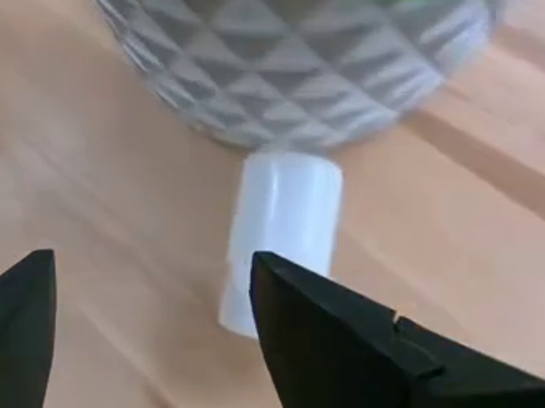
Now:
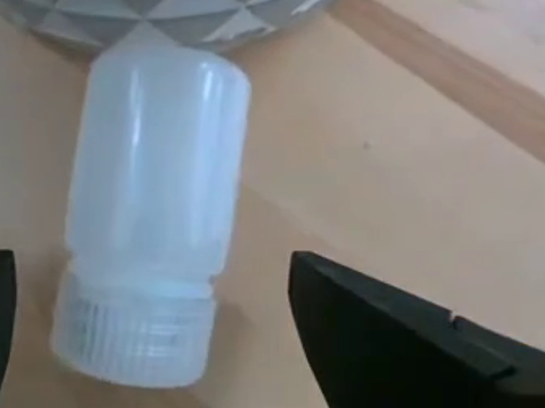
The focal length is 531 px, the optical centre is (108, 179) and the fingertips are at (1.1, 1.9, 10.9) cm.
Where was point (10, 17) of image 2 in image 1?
[193, 127]
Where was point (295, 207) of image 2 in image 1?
[380, 252]
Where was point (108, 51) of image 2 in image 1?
[262, 153]
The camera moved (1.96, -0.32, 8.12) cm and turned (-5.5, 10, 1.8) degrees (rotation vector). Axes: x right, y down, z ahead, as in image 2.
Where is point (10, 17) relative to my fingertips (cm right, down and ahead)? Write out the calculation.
Same point in image 1: (193, 127)
Lens distortion: small
With the camera's turn undone = (193, 127) rotated by (5.5, -10, -1.8) degrees = (98, 75)
Shift in x = 98 - 10 = 88 px
Pixels from centre = 98 - 108 = -10 px
Depth = (focal length * move right - pixels from centre * move ahead) / shift = (531 * 1.96 - (-10) * 8.12) / 88 = (1040.76 - (-81.2)) / 88 = 1121.96 / 88 = 12.7 cm
Right of the camera = (x - centre x) * depth / focal length = (10 - 108) * 12.7 / 531 = -2.3 cm
Down from the camera = (y - centre y) * depth / focal length = (17 - 179) * 12.7 / 531 = -3.9 cm
Offset = (right, down, depth) - fingertips = (-2.3, -3.9, 12.7) - (1.1, 1.9, 10.9) = (-3.4, -5.8, 1.8) cm
Is that point where the fingertips would close? no
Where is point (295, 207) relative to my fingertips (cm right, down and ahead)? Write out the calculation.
Same point in image 1: (380, 252)
Lens distortion: small, but the shift is too small to rely on once the turn is undone
Depth by eye ~ 12.2 cm
Right of the camera = (x - centre x) * depth / focal length = (295 - 108) * 12.2 / 531 = 4.3 cm
Down from the camera = (y - centre y) * depth / focal length = (207 - 179) * 12.2 / 531 = 0.6 cm
Offset = (right, down, depth) - fingertips = (4.3, 0.6, 12.2) - (1.1, 1.9, 10.9) = (3.2, -1.3, 1.3) cm
Is that point where the fingertips would close? no
